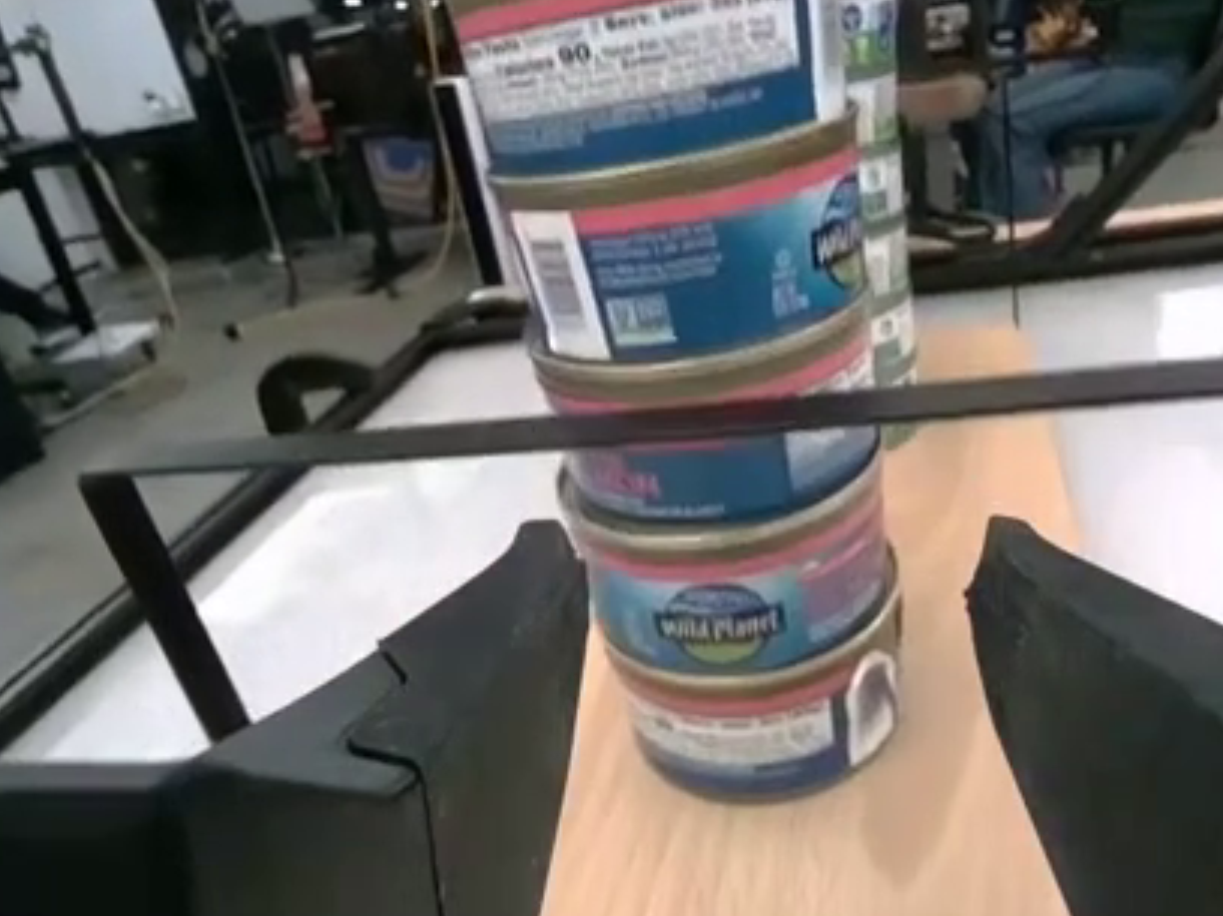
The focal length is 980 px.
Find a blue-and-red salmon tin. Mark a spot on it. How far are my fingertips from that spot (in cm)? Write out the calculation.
Where the fingertips would meet: at (775, 577), depth ≈ 11.0 cm
Blue-and-red salmon tin: at (653, 31), depth ≈ 18.4 cm
Ahead = object depth - fingertip depth = 18.4 - 11.0 = 7.4 cm
Right of the fingertips ≈ -1.6 cm
Down from the fingertips ≈ -9.0 cm
Distance = sqrt(ahead^2 + right^2 + down^2) = sqrt(7.4^2 + (-1.6)^2 + (-9.0)^2) = 11.8 cm
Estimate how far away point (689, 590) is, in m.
0.241
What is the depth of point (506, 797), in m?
0.075
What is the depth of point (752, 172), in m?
0.197
